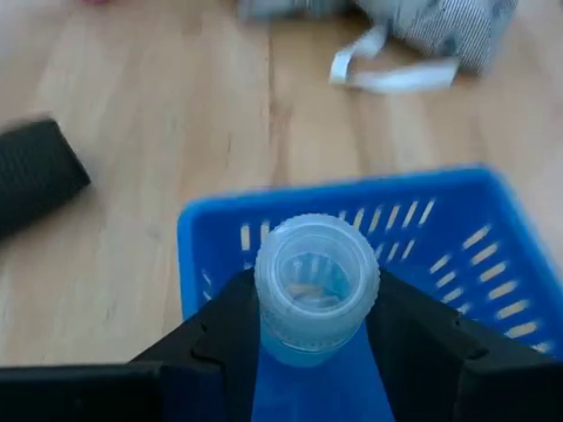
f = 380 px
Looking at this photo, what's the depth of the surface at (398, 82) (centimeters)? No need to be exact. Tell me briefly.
Its depth is about 23 centimeters.
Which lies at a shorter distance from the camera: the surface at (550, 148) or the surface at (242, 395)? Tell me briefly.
The surface at (242, 395), by the look of it.
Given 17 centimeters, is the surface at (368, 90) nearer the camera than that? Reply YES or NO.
NO
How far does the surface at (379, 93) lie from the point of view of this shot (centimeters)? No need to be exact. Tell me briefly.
23 centimeters or so.
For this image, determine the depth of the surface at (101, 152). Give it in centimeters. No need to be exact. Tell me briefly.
20 centimeters from the camera.
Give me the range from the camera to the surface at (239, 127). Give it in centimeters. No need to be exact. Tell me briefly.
It's 21 centimeters away.
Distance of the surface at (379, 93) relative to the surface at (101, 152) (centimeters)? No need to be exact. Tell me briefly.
roughly 16 centimeters
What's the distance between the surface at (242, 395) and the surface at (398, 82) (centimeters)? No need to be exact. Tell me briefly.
Approximately 21 centimeters.
